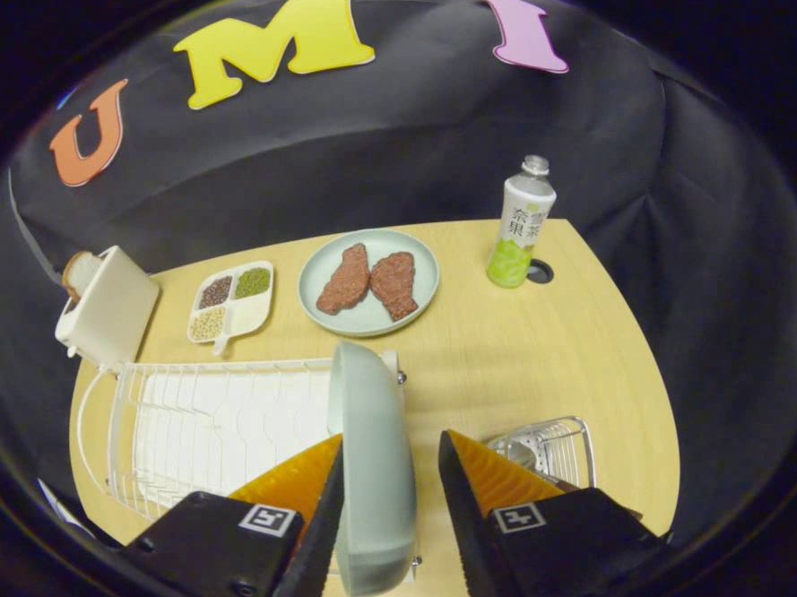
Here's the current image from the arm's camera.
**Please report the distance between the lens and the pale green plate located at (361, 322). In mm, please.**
about 382mm

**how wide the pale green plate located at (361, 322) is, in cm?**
about 20.9cm

